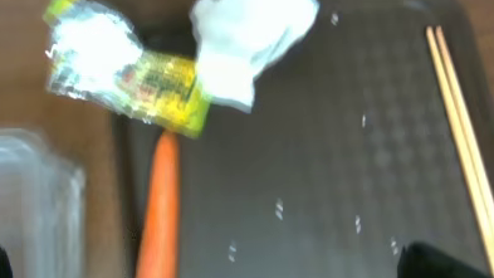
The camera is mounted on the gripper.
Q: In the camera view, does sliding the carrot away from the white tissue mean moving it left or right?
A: left
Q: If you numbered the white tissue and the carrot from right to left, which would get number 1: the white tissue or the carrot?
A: the white tissue
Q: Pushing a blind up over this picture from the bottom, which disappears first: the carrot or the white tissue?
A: the carrot
